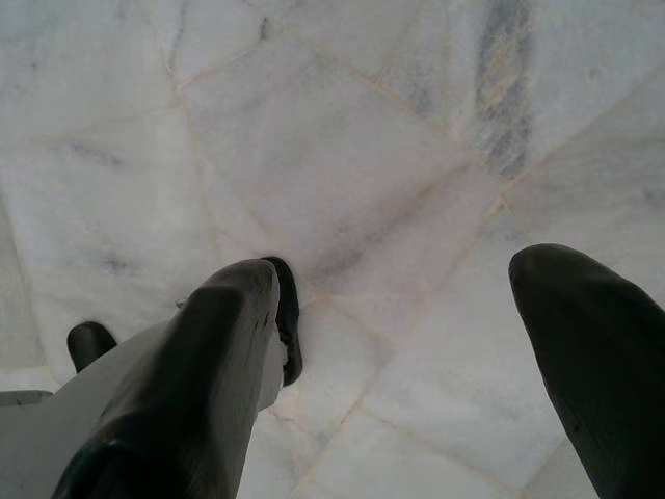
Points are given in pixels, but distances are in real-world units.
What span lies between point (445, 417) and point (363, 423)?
0.127m

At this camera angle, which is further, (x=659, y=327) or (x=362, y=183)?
(x=362, y=183)

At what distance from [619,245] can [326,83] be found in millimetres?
481

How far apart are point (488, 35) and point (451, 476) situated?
657 millimetres

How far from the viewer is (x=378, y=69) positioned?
23.11 inches

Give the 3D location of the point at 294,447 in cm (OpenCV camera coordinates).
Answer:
(-5.7, 32.6, 67.0)

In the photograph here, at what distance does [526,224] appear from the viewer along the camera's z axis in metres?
0.605

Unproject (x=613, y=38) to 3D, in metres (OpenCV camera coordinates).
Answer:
(0.385, -0.277, 0.571)

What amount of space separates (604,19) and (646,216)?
0.279 meters

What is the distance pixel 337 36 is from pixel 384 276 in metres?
0.344

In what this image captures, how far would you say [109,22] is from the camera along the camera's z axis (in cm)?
60.0

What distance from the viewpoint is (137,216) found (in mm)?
641

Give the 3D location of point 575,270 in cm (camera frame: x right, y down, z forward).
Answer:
(4.7, 0.5, 8.1)

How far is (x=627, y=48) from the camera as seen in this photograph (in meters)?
0.572

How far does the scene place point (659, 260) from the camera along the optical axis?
0.605m

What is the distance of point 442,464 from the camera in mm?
655

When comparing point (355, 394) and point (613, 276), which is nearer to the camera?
point (613, 276)

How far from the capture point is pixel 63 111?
2.048ft

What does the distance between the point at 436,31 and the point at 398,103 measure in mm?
108

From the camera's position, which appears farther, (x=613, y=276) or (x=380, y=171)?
(x=380, y=171)

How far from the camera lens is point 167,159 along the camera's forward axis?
2.045ft
